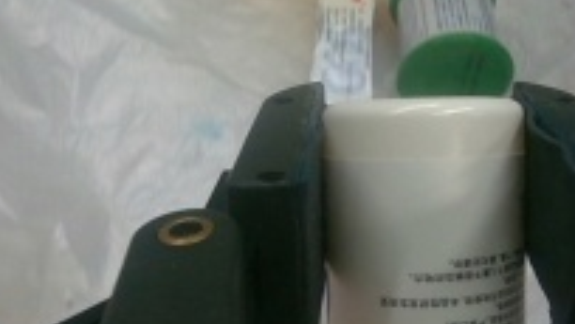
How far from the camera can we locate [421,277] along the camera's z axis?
8.0 cm

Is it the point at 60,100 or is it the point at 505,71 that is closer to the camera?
the point at 505,71

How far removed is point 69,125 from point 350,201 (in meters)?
0.153

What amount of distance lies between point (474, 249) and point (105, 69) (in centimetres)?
18.0

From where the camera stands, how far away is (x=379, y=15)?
24.4 centimetres

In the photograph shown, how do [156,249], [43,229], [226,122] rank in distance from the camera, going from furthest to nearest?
[226,122], [43,229], [156,249]

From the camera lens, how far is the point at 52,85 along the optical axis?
0.742 ft

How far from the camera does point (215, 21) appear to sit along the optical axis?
24.6 cm

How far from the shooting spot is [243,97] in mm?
221

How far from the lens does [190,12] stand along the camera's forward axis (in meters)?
0.249

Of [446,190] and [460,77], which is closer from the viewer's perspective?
[446,190]

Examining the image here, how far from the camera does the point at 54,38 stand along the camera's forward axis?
240 mm

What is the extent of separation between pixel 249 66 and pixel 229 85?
1.2 centimetres

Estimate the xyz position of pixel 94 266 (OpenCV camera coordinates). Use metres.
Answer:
(-0.054, 0.030, 0.185)

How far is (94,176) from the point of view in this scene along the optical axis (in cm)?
20.3

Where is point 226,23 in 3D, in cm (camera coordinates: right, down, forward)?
(-2.2, -5.3, 24.5)

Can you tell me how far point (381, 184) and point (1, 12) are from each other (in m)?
0.212

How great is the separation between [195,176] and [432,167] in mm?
131

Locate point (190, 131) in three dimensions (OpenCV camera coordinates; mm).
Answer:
(-31, -10, 213)

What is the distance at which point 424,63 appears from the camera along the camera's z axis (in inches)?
7.68

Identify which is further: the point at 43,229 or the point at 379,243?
the point at 43,229

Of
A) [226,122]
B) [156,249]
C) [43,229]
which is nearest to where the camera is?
[156,249]
